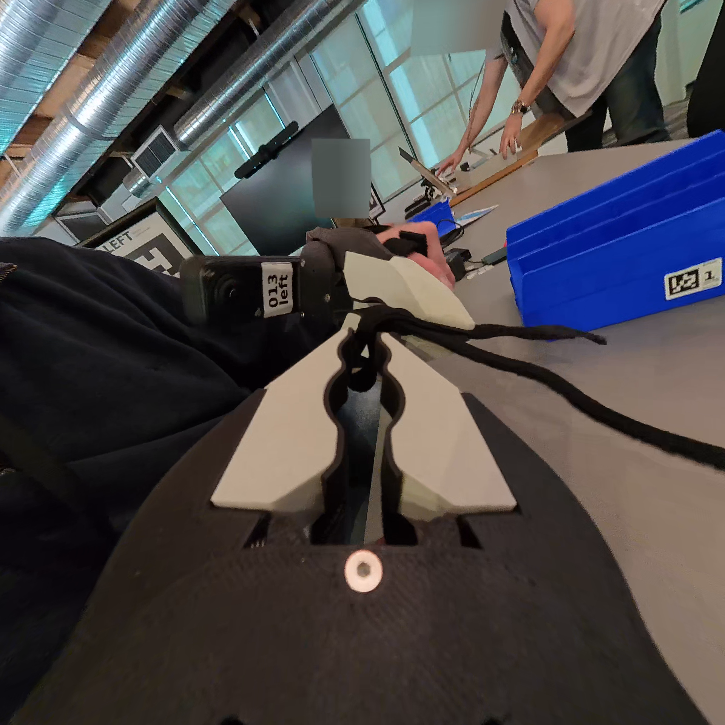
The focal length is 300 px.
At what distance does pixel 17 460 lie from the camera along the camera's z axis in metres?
0.20

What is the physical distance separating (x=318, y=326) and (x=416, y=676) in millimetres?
204

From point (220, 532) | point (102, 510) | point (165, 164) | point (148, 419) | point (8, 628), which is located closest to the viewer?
point (220, 532)

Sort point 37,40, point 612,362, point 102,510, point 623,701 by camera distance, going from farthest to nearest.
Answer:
1. point 37,40
2. point 612,362
3. point 102,510
4. point 623,701

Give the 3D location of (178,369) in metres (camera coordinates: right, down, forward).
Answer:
(-0.198, 0.007, 0.326)

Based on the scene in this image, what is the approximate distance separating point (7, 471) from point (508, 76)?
18.045 ft

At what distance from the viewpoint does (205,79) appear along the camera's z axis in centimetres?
379.3

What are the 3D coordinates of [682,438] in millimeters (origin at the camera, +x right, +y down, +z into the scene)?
(233, 55, 221)

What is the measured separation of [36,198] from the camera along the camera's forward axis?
10.481ft

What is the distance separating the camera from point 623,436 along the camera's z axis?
246 mm

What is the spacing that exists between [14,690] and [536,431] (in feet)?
1.28

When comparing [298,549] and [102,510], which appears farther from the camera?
[102,510]

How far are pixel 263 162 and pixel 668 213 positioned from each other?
3.97 meters

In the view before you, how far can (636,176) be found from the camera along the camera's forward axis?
41.1cm

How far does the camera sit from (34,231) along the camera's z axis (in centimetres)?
363.6

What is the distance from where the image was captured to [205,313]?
0.602ft

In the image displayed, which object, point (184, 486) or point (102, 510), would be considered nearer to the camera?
point (184, 486)

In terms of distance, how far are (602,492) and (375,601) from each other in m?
0.25

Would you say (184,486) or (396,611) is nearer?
(396,611)

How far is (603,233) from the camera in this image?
0.45 m

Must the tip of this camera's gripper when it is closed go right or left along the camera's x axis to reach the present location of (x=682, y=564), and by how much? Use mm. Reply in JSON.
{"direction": "right", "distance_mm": 182}

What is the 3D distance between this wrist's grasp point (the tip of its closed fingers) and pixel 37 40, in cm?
355.4

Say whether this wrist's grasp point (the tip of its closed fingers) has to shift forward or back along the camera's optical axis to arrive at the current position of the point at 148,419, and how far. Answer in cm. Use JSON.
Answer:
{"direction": "forward", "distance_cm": 11.8}

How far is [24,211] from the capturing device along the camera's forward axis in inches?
128.37

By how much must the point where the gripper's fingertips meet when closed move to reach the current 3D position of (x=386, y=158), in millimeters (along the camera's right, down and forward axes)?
(359, -2995, 4341)

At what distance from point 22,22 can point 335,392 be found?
3.54 meters

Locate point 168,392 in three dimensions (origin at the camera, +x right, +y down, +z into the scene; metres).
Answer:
(-0.187, 0.029, 0.294)
